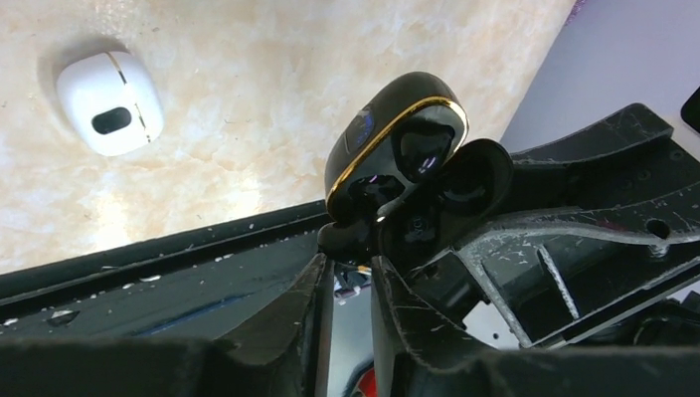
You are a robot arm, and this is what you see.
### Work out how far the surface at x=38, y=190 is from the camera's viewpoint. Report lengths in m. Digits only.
0.238

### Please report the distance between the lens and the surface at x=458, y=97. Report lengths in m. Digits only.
0.506

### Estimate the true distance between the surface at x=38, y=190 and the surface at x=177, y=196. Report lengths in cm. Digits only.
8.6

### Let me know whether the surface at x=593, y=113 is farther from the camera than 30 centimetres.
Yes

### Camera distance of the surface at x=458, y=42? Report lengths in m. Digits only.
0.439

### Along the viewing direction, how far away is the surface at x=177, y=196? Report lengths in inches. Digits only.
12.1

